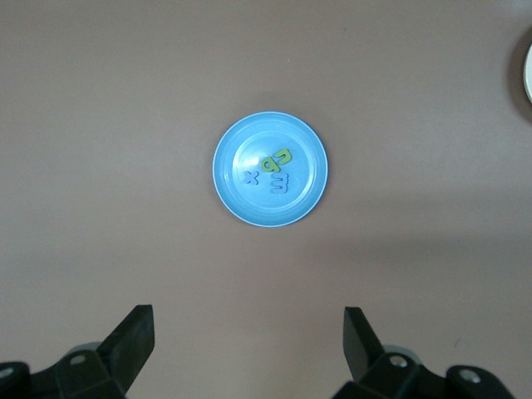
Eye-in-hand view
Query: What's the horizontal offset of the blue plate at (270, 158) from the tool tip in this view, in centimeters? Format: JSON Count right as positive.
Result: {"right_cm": 1.3}
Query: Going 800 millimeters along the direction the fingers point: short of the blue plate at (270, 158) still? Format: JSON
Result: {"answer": false}
